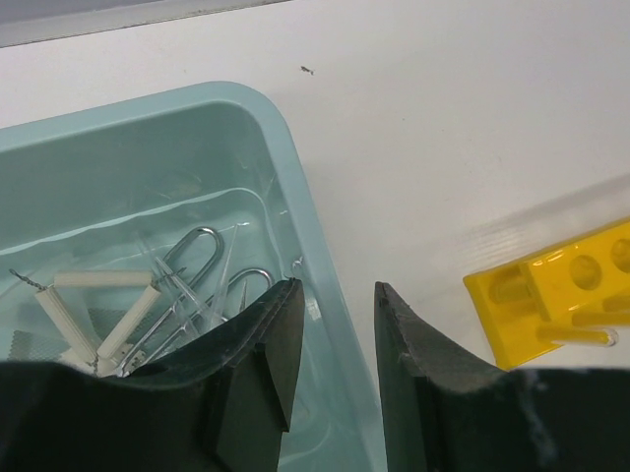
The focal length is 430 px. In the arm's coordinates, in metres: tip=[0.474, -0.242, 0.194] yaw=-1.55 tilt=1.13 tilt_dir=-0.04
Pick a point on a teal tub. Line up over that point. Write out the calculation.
Teal tub: at (160, 162)
Spot straight below the gripper: (329, 299)
Offset right in the image ≈ -0.090 m
Offset up in the image ≈ 0.076 m
Image right, in the arm's axes = (cos(yaw), sin(yaw)) = (cos(-1.55), sin(-1.55)) = (0.021, -1.000)
Image up, in the arm's axes = (-sin(yaw), cos(yaw)) = (1.000, 0.021)
Move = offset right · image right + offset up · image up = -0.090 · (0.021, -1.000) + 0.076 · (1.000, 0.021) = (0.074, 0.092) m
New position = tip + move = (0.474, -0.242) + (0.074, 0.092) = (0.548, -0.150) m
Length of the move = √(0.074² + 0.092²) = 0.118 m
Lined up already (within 0.02 m)? 0.118 ≥ 0.02, so no
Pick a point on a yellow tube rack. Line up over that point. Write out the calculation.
Yellow tube rack: at (589, 285)
Spot straight below the gripper: (329, 299)
Offset right in the image ≈ 0.167 m
Offset up in the image ≈ 0.019 m
Image right, in the arm's axes = (cos(yaw), sin(yaw)) = (cos(-1.55), sin(-1.55)) = (0.021, -1.000)
Image up, in the arm's axes = (-sin(yaw), cos(yaw)) = (1.000, 0.021)
Move = offset right · image right + offset up · image up = 0.167 · (0.021, -1.000) + 0.019 · (1.000, 0.021) = (0.023, -0.167) m
New position = tip + move = (0.474, -0.242) + (0.023, -0.167) = (0.497, -0.409) m
Length of the move = √(0.023² + (-0.167)²) = 0.169 m
Lined up already (within 0.02 m)? 0.169 ≥ 0.02, so no
